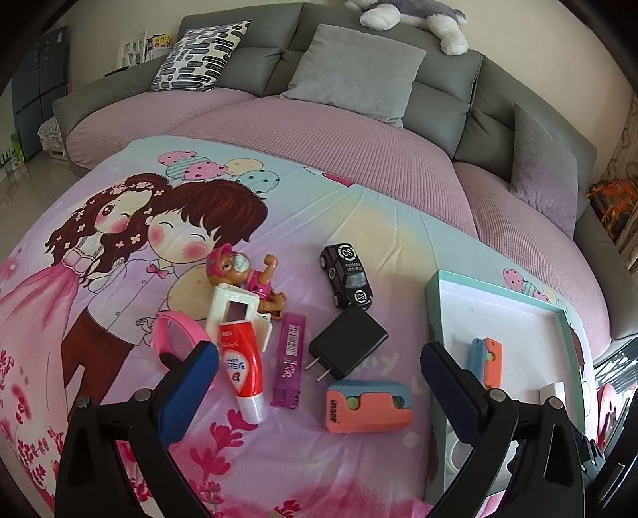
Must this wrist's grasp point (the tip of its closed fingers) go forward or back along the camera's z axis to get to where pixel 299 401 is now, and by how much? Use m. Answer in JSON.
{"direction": "forward", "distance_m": 0.037}

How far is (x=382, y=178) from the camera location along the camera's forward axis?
41.0 centimetres

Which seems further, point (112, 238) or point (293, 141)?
point (293, 141)

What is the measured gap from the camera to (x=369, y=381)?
17.7 cm

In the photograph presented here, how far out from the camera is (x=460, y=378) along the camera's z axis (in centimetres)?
7.6

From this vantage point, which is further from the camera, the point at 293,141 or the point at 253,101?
the point at 253,101

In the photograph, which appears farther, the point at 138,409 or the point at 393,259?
the point at 393,259

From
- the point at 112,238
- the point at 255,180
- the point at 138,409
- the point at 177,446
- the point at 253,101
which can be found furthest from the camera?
the point at 253,101

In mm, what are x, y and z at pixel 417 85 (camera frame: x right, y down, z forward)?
(362, -690, 638)

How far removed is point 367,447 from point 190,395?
0.145 m

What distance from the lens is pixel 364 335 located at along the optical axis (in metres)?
0.184

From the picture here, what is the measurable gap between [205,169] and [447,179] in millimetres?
516

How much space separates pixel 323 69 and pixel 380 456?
0.895 metres

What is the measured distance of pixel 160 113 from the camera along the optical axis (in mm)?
521

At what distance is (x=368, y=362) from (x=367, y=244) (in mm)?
137

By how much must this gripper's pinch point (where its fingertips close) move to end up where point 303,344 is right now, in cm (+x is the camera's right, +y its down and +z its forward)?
(-1.1, 2.1, 6.1)

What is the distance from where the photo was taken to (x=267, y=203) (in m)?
0.286

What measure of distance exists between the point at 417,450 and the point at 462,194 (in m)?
0.549

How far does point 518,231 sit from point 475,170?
14.32 inches

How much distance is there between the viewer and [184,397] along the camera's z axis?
0.072 m

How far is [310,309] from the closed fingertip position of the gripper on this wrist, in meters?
0.087

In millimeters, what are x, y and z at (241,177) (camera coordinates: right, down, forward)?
(-106, -135, 311)

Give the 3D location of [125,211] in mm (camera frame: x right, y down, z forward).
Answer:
(-245, -81, 233)

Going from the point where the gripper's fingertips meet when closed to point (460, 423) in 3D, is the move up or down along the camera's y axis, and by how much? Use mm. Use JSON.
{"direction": "down", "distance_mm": 20}

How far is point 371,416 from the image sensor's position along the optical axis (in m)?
0.153

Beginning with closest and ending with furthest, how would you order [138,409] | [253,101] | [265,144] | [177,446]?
[138,409]
[177,446]
[265,144]
[253,101]

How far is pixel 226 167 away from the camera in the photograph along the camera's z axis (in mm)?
322
